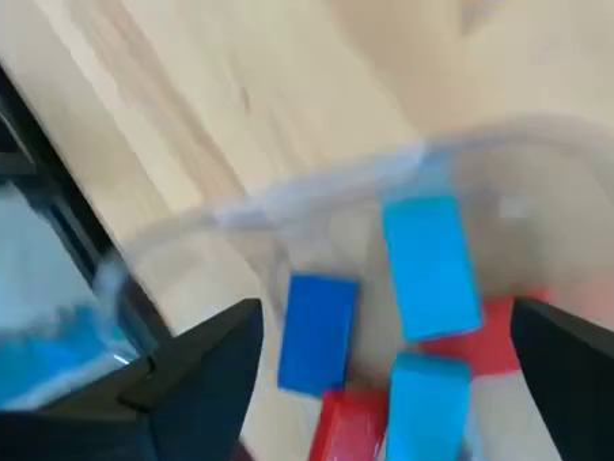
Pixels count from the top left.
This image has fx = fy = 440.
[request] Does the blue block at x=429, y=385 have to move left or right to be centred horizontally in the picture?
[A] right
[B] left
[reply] [B]
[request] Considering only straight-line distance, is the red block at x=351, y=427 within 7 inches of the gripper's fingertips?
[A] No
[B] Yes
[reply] [B]
